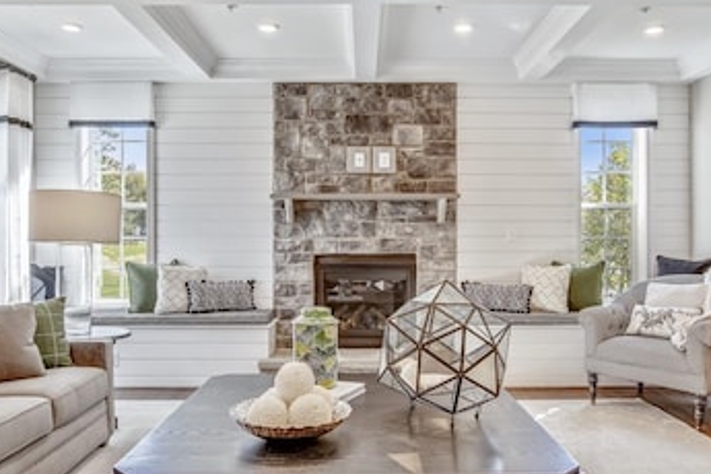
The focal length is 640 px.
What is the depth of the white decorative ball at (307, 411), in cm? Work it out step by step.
Edge pixels: (287, 409), (333, 409)
Real span ~ 14.4 cm
Span in the image = 333 - 287 = 46 px
Depth = focal length * real span / span in the image = 640 * 14.4 / 46 = 200.3 cm
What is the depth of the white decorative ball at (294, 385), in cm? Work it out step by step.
Edge pixels: (275, 394), (312, 371)
Real span ~ 14.4 cm
Span in the image = sqrt((312 - 275)**2 + (394 - 371)**2) = 44 px
Depth = focal length * real span / span in the image = 640 * 14.4 / 44 = 209.5 cm
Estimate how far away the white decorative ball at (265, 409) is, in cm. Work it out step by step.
Edge pixels: (244, 415), (288, 415)
Real span ~ 14.1 cm
Span in the image = 288 - 244 = 44 px
Depth = focal length * real span / span in the image = 640 * 14.1 / 44 = 205.1 cm
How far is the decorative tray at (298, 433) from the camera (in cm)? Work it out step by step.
Edge pixels: (231, 415), (350, 415)
Real span ~ 37.8 cm
Span in the image = 350 - 231 = 119 px
Depth = focal length * real span / span in the image = 640 * 37.8 / 119 = 203.3 cm
